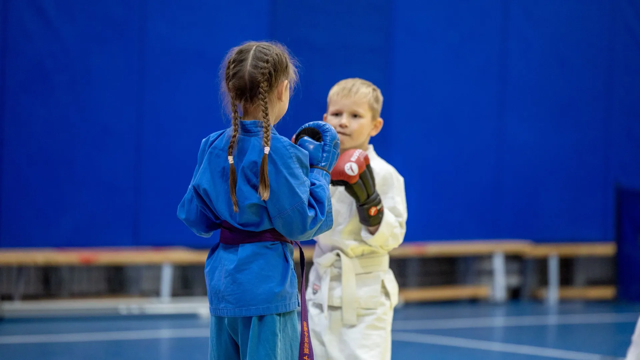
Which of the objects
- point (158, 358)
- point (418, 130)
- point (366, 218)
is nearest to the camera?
point (366, 218)

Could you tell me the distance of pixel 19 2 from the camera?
1015cm

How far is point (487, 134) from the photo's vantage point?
1387cm

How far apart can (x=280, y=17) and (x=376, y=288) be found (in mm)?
7099

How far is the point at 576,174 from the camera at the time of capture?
48.6ft

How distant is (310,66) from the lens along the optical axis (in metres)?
12.2

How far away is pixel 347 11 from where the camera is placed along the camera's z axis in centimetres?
1255

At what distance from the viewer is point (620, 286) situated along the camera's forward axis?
14.1 meters

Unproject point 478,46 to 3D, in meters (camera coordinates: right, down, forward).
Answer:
(1.61, -1.36, 13.73)

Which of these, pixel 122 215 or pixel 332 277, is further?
pixel 122 215

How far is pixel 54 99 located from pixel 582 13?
6782 mm

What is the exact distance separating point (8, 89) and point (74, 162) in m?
0.81

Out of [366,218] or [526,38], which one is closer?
[366,218]

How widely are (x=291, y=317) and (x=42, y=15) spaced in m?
7.11

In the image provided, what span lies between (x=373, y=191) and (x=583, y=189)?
10360mm

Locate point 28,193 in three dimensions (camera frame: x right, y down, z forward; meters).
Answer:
(-2.22, 0.10, 10.30)

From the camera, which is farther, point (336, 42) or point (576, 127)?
point (576, 127)

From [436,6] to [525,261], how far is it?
289 centimetres

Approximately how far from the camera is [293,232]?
137 inches

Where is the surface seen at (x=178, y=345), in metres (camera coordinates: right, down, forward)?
(-0.89, 1.05, 8.53)

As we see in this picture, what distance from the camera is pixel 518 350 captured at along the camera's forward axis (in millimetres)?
8906

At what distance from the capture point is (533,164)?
47.2ft

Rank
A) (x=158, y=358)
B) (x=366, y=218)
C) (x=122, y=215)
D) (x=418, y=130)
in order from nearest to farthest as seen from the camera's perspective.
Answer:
(x=366, y=218) < (x=158, y=358) < (x=122, y=215) < (x=418, y=130)
